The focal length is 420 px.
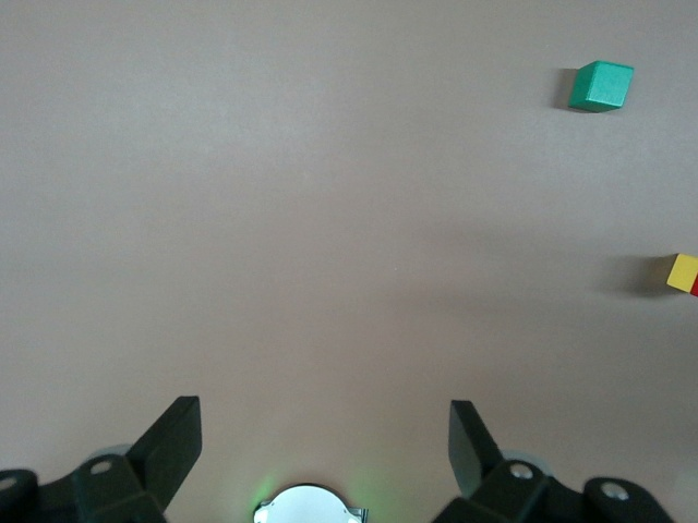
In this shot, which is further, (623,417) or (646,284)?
(623,417)

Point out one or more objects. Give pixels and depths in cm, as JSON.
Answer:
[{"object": "green cube", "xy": [600, 86], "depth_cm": 53.1}]

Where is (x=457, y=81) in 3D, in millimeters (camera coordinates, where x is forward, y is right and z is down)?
(578, 145, -255)

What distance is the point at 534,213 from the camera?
24.29 inches

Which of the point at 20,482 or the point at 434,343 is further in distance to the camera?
the point at 434,343

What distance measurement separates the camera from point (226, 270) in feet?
2.128

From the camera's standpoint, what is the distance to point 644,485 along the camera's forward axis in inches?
28.21

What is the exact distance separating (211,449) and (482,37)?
768mm

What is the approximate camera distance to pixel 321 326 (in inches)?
26.19

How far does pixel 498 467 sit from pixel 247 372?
2.054 feet

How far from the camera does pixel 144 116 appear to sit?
599 millimetres

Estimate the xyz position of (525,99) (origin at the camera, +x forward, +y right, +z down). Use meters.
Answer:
(0.581, 0.239, -0.231)

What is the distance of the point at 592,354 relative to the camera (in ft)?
2.185

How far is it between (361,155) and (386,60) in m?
0.131

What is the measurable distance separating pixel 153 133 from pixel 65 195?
0.168 meters

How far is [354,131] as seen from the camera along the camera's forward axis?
1.958ft

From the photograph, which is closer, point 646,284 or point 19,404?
point 646,284

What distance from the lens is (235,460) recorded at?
727 mm
